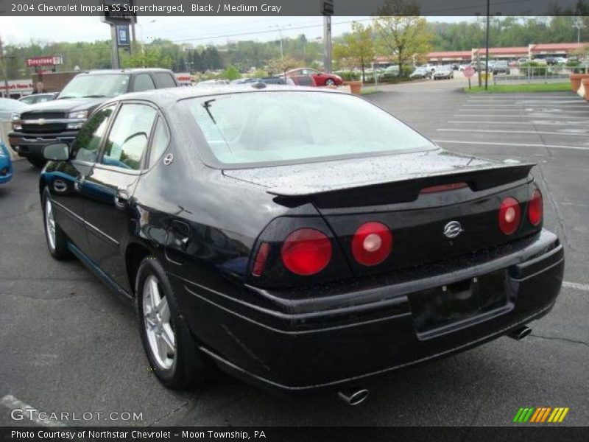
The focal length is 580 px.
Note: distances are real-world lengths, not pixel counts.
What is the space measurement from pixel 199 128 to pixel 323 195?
110cm

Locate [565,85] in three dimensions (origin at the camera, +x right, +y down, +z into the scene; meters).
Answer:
(16.95, -8.46, 36.16)

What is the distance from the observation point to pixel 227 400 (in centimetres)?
297

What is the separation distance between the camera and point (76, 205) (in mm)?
4320

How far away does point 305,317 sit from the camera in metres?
2.20

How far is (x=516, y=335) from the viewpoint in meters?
2.87

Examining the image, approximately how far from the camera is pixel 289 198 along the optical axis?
7.46 ft

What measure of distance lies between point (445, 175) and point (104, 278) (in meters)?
2.48

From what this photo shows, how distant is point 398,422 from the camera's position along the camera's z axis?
9.02 ft

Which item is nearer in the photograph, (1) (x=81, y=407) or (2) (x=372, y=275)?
(2) (x=372, y=275)

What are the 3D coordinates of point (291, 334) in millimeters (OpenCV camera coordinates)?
(-10, 427, 2184)

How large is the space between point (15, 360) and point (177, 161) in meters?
1.66

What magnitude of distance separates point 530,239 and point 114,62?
25.8 m

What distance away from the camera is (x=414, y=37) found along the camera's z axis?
57.2 metres

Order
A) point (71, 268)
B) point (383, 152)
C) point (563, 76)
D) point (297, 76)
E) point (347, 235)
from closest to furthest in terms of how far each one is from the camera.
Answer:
point (347, 235), point (383, 152), point (71, 268), point (297, 76), point (563, 76)

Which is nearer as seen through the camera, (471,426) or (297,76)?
(471,426)

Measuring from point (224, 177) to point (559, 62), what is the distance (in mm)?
79008

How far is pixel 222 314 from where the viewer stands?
244 cm

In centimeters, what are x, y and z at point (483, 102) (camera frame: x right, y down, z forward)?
(901, -567, 2753)

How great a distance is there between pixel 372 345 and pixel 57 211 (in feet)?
11.8

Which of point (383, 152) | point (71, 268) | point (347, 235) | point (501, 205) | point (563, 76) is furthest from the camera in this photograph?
point (563, 76)

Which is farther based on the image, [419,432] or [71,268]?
[71,268]

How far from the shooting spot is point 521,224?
2.86m
